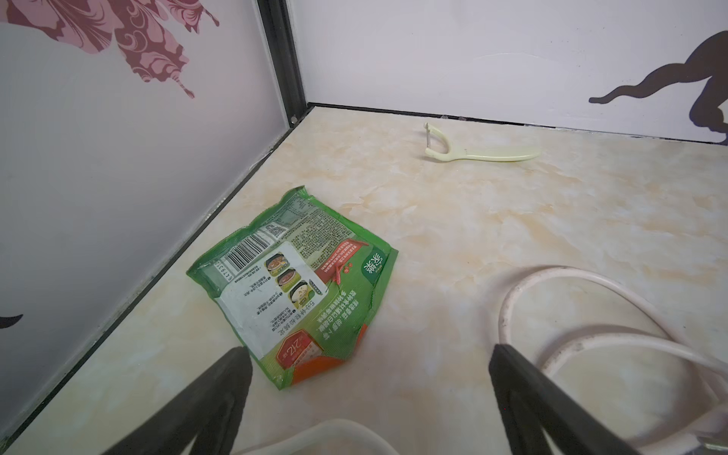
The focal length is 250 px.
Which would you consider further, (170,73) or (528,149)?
(528,149)

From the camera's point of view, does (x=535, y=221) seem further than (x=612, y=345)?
Yes

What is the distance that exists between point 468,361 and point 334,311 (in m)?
0.096

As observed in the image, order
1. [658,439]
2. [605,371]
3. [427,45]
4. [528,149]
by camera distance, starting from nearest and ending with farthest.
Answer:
1. [658,439]
2. [605,371]
3. [528,149]
4. [427,45]

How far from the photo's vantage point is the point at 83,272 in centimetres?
22.5

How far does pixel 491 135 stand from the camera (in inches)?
13.80

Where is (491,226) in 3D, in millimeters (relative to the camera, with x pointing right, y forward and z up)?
(118, 243, -10)

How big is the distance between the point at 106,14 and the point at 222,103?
127 mm

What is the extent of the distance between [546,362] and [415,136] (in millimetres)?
275

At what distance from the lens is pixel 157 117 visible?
262mm

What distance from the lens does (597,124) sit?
14.65 inches

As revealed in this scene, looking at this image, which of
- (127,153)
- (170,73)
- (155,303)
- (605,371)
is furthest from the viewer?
(170,73)

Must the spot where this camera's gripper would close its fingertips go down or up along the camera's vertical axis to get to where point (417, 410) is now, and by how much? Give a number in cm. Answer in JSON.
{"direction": "down", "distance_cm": 5.7}

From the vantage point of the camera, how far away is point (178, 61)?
0.272 metres

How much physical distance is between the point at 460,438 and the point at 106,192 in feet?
1.094

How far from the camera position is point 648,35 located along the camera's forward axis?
30.6 cm

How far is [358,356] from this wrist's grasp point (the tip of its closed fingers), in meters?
0.086

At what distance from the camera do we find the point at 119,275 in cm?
25.2

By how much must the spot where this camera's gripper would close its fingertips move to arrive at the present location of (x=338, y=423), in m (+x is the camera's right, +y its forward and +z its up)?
(-0.017, 0.054, -0.062)

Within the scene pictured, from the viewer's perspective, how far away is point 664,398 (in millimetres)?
151

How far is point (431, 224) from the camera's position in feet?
0.811

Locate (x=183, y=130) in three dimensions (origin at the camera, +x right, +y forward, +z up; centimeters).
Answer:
(-21.1, 29.1, 9.2)

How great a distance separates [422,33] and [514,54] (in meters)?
0.129

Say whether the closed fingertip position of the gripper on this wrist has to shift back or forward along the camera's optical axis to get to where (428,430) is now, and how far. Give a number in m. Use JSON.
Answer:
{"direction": "forward", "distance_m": 0.051}

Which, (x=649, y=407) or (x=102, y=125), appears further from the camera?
(x=102, y=125)

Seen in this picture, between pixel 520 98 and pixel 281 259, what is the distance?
39.7cm

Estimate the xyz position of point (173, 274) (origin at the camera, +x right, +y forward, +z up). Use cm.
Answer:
(-16.7, 21.8, -4.7)
